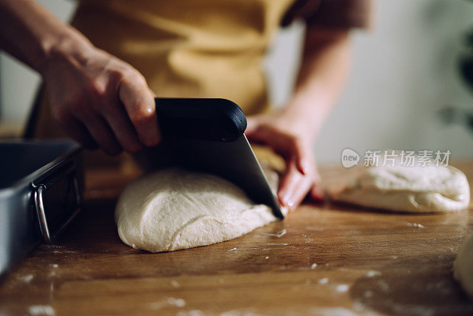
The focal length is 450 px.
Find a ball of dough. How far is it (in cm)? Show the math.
Pixel: (185, 212)
Edge pixels: (115, 213), (270, 209)
Span in pixels = √((270 - 115)² + (213 - 209)²) = 155 px
Real span ≈ 15.6 cm
Depth = focal length × real span / span in pixels = 450 × 15.6 / 155 = 45.3 cm
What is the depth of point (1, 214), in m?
0.36
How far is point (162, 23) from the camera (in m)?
0.66
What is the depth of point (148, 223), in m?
0.43
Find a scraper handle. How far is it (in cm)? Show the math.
Pixel: (200, 119)
Edge pixels: (156, 114), (245, 123)
Span in pixels = √((245 - 156)² + (123 - 114)²) = 89 px
Real span ≈ 8.5 cm
Depth = focal length × real span / span in pixels = 450 × 8.5 / 89 = 43.0 cm
